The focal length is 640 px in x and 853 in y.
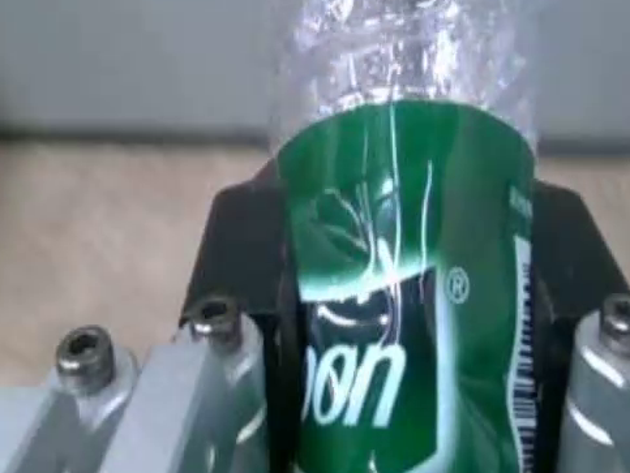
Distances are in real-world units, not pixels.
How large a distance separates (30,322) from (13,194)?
151mm

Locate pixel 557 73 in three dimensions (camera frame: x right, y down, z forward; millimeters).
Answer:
(223, -113, 569)

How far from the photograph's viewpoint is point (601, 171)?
0.60m

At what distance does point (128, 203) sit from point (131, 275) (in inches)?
3.06

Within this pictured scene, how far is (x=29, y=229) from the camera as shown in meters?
0.68

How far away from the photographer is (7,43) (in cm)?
68.9

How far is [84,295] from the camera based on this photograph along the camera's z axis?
2.040 feet

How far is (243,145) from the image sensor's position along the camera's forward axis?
698 millimetres

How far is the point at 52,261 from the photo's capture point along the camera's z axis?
0.65 m

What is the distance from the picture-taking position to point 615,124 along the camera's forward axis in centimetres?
58.9

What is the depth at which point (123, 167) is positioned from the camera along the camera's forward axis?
27.83 inches

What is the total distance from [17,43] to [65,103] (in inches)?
2.79

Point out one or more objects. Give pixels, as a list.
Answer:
- green-labelled plastic bottle (403, 293)

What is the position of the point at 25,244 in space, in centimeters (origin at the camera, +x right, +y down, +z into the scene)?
(-30.3, 0.5, 67.0)

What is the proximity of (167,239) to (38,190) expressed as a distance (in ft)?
0.58
